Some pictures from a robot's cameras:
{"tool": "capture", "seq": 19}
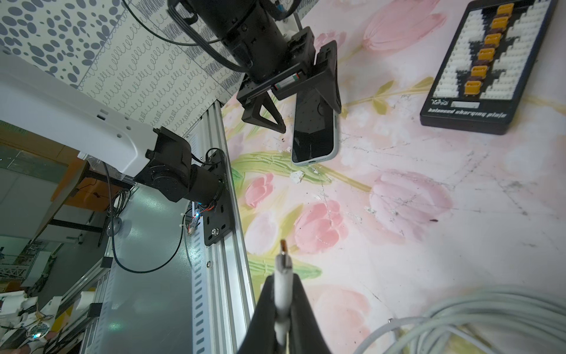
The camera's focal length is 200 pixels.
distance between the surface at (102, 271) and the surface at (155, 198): 25.8 cm
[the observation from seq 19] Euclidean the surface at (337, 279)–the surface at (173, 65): 58.0 cm
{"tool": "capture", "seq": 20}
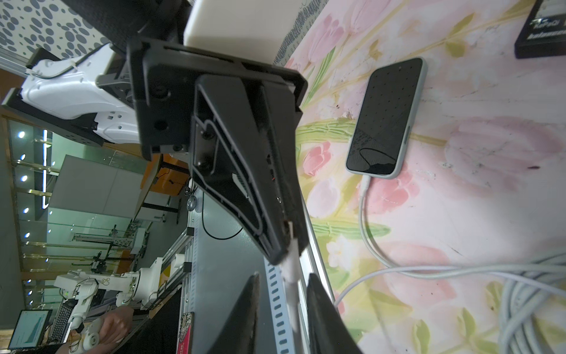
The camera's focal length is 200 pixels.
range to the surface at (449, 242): 18.9 cm
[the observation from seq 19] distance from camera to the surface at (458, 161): 19.3 cm
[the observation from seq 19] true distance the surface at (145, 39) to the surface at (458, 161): 62.1 cm
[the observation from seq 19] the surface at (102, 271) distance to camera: 59.1 cm
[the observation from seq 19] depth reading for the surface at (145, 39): 45.8 cm
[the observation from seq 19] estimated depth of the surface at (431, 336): 15.4 cm
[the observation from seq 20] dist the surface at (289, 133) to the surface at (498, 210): 20.2 cm
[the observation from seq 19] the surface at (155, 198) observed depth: 59.3 cm
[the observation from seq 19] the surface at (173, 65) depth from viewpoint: 51.0 cm
